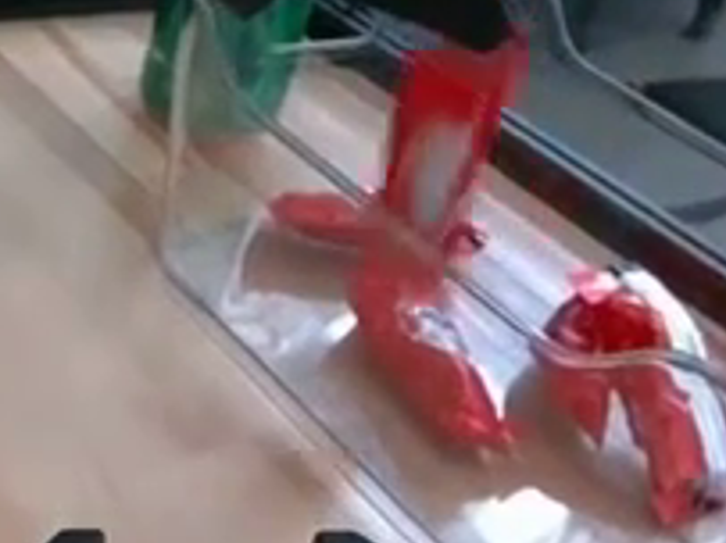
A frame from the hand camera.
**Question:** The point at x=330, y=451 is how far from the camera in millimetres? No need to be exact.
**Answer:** Around 375 millimetres

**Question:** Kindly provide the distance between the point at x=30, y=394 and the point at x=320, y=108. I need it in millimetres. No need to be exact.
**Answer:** Around 276 millimetres

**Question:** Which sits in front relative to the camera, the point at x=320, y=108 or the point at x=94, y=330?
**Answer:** The point at x=94, y=330

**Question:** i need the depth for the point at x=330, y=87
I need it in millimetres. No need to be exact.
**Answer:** Around 615 millimetres

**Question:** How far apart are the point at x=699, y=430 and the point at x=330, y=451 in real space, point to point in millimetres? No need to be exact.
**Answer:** Around 117 millimetres

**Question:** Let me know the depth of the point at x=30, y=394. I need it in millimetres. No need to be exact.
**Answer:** Around 353 millimetres

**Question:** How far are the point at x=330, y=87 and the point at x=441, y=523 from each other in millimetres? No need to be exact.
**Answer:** Around 307 millimetres

